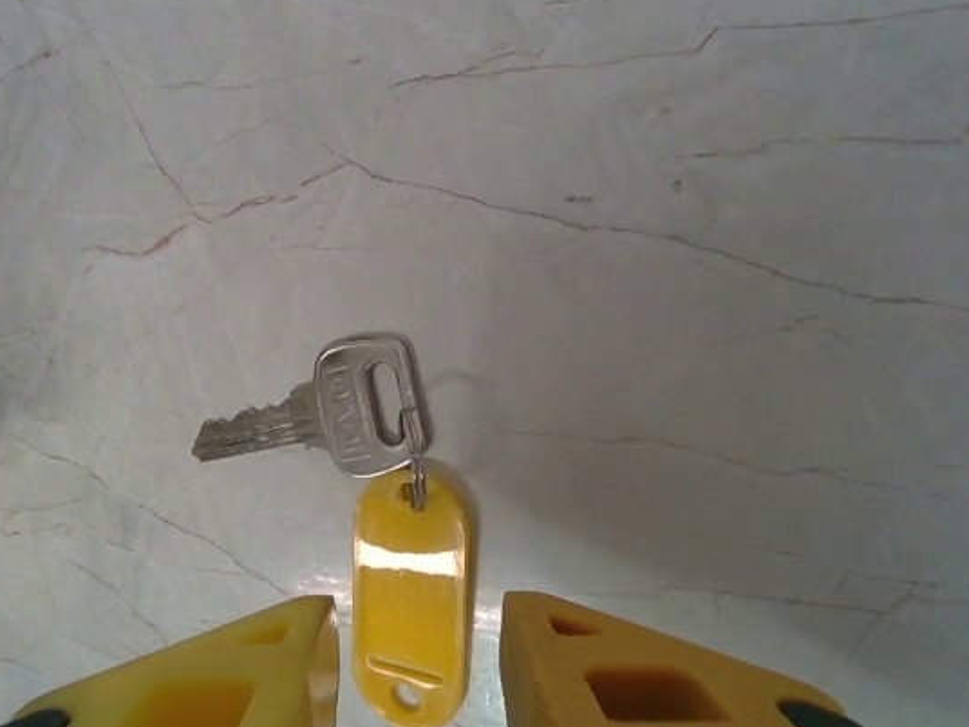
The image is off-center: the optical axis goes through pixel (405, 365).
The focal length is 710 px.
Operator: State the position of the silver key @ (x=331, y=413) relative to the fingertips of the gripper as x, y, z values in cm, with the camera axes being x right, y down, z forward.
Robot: -1.5, -2.6, 4.0
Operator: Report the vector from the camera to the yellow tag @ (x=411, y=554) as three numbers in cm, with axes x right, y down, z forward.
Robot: 0.1, 3.3, 12.5
